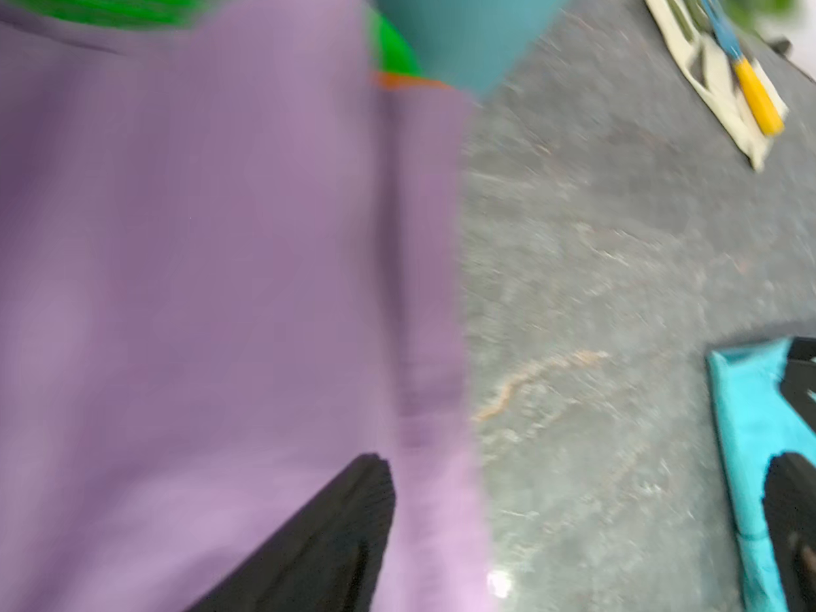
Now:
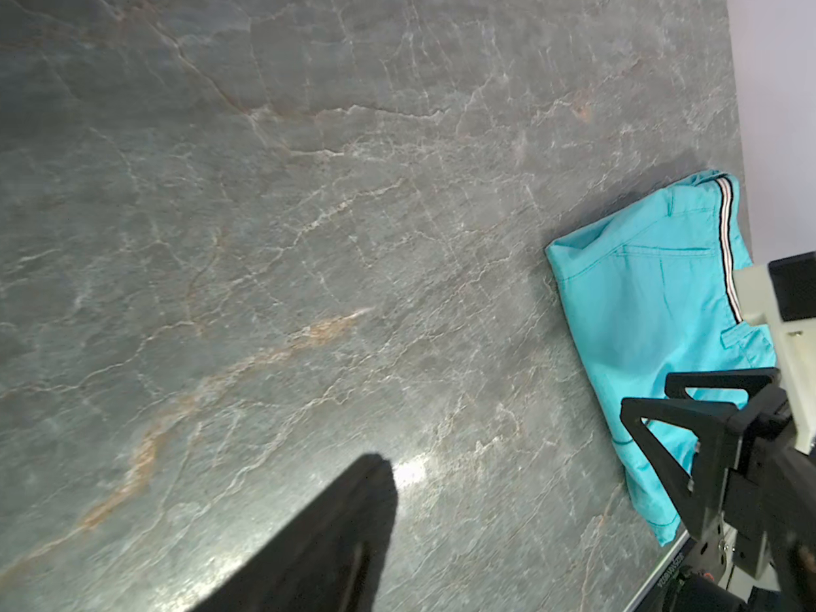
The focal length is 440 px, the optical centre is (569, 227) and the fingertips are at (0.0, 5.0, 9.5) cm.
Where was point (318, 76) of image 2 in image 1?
[610, 213]
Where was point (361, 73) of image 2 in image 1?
[628, 215]
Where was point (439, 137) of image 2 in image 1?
[657, 260]
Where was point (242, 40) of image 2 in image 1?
[586, 189]
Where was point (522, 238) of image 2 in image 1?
[693, 342]
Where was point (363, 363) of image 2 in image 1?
[599, 388]
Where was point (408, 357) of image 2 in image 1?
[620, 396]
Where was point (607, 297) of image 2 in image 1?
[750, 404]
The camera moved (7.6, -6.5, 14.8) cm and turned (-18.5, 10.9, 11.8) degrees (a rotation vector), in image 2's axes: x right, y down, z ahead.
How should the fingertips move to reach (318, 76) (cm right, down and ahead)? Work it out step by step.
Match in image 1: (610, 213)
Lens distortion: small
With the camera's turn undone = (610, 213) rotated by (18.5, -10.9, -11.8) degrees = (506, 65)
Parallax in x = 506 - 318 = 188 px
Pixels from centre = 506 - 569 = -63 px
Depth = (focal length * move right - pixels from centre * move ahead) / parallax = (440 * 7.6 - (-63) * 14.8) / 188 = (3344 - (-932.4)) / 188 = 4276.4 / 188 = 22.7 cm
Right of the camera ≈ -13.0 cm
Down from the camera ≈ -7.3 cm
From the fingertips = (right, down, depth) - fingertips = (-13.0, -7.3, 22.7) - (0.0, 5.0, 9.5) = (-13.0, -12.3, 13.2) cm
Between the fingers? no
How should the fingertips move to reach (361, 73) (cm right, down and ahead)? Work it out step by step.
Match in image 1: (628, 215)
Lens distortion: small
With the camera's turn undone = (628, 215) rotated by (18.5, -10.9, -11.8) degrees = (526, 64)
Parallax in x = 526 - 361 = 165 px
Pixels from centre = 526 - 569 = -43 px
Depth = (focal length * move right - pixels from centre * move ahead) / parallax = (440 * 7.6 - (-43) * 14.8) / 165 = (3344 - (-636.4)) / 165 = 3980.4 / 165 = 24.1 cm
Right of the camera ≈ -11.4 cm
Down from the camera ≈ -7.9 cm
From the fingertips = (right, down, depth) - fingertips = (-11.4, -7.9, 24.1) - (0.0, 5.0, 9.5) = (-11.4, -12.9, 14.6) cm
Between the fingers? no
